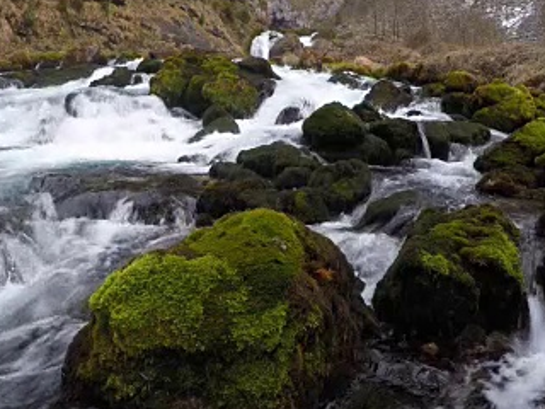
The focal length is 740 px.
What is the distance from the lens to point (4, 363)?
794 centimetres

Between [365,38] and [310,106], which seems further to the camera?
[365,38]

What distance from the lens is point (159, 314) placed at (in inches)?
265

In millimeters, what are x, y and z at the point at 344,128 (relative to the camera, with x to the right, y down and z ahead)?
(1513, -1619, 16108)

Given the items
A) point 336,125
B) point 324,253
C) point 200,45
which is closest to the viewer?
point 324,253

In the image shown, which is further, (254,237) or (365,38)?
(365,38)

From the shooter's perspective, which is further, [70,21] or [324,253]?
[70,21]

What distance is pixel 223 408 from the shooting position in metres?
6.36

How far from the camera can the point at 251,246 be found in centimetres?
745

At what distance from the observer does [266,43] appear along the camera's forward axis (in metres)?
64.0

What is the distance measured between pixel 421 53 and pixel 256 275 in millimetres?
37258

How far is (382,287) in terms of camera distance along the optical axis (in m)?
8.90

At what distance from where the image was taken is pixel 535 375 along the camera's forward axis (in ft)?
26.2

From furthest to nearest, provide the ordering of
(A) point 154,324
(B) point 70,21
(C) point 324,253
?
(B) point 70,21
(C) point 324,253
(A) point 154,324

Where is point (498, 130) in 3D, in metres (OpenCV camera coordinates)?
(5.58, -1.87, 19.48)

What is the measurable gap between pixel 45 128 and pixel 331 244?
1309 centimetres

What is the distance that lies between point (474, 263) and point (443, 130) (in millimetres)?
9245

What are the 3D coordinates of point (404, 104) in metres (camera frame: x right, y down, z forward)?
(3.85, -2.96, 22.63)

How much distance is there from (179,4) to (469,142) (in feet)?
135

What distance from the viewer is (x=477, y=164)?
15.6 metres

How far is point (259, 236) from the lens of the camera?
7.63 metres

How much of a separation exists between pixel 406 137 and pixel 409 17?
66320 millimetres

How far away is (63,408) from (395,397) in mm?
3173
